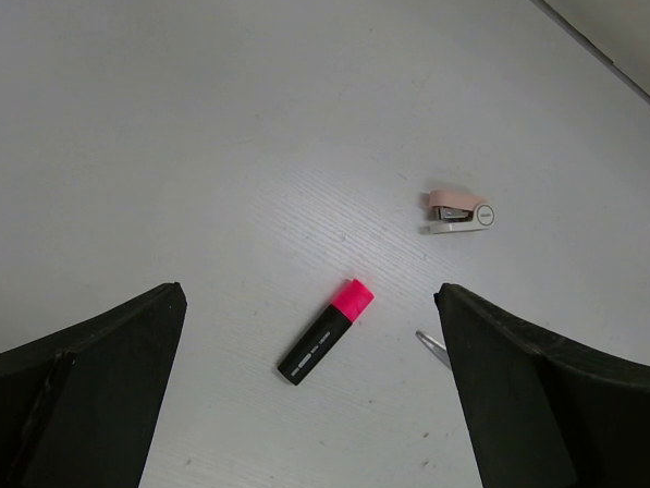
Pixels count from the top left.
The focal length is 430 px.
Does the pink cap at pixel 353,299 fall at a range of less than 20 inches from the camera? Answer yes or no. Yes.
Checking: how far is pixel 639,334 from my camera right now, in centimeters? 51.6 centimeters.
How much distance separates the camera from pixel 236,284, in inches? 14.1 inches.
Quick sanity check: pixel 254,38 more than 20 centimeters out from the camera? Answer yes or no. Yes.
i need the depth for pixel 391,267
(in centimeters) 40.8 centimeters.
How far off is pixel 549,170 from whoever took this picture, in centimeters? 48.2 centimeters.
